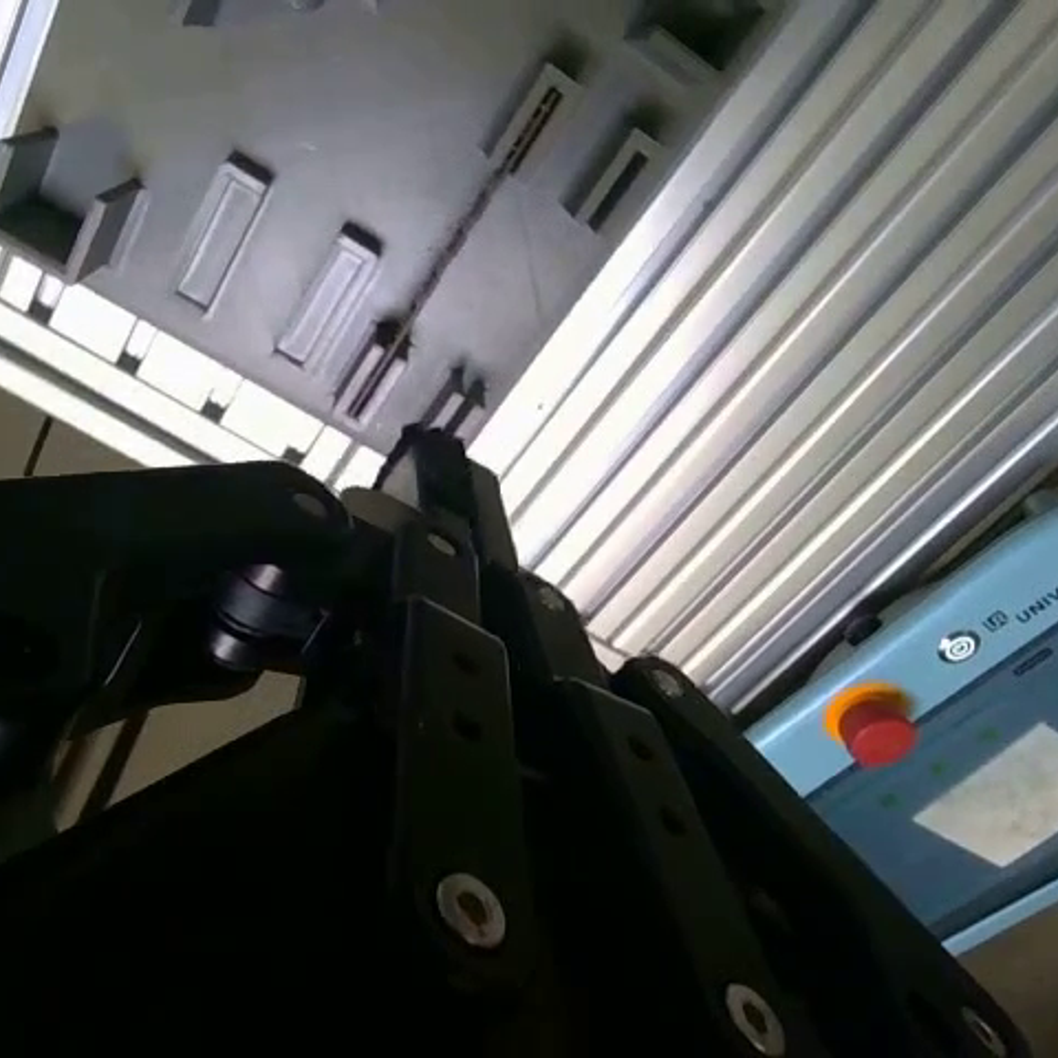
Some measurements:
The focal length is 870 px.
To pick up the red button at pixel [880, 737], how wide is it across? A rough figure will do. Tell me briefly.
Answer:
Something like 30 millimetres.
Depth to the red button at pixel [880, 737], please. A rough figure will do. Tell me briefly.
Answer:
Somewhere near 372 millimetres.
